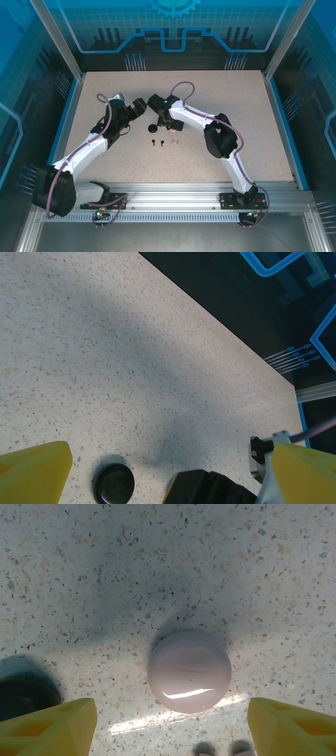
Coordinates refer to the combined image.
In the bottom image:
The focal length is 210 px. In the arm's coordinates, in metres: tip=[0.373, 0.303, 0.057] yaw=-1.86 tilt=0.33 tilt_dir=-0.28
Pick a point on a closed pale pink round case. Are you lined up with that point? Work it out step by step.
Closed pale pink round case: at (189, 671)
Where the gripper would land: (171, 688)
Gap right in the image ≈ 0.010 m
Gap up in the image ≈ 0.010 m
Image right, in the arm's axes = (cos(yaw), sin(yaw)) = (cos(-1.86), sin(-1.86)) = (-0.285, -0.958)
Image up, in the arm's axes = (-sin(yaw), cos(yaw)) = (0.958, -0.285)
Move = gap right × image right + gap up × image up = 0.010 × (-0.285, -0.958) + 0.010 × (0.958, -0.285) = (0.007, -0.012) m
New position = tip + move = (0.373, 0.303) + (0.007, -0.012) = (0.380, 0.291) m
Distance to move = √(0.007² + (-0.012)²) = 0.014 m
Lined up (within 0.02 m)? 0.014 < 0.02, so yes
